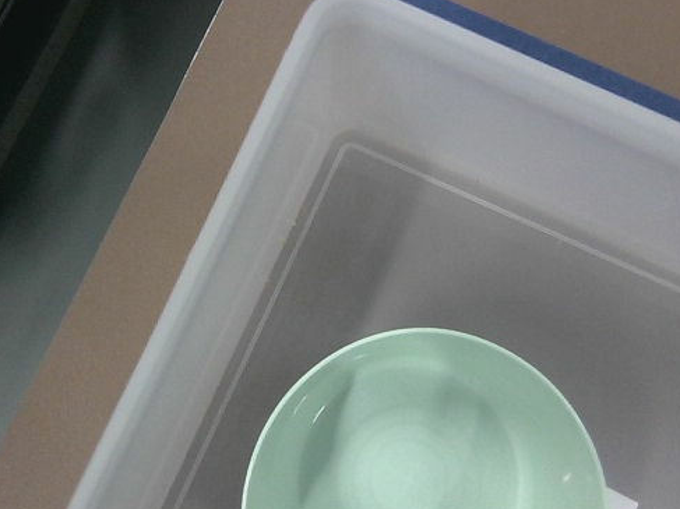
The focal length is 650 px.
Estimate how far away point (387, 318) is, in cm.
26.6
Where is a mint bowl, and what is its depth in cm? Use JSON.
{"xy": [427, 445], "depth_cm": 25.6}
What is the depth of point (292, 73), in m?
0.175
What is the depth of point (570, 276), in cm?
26.8
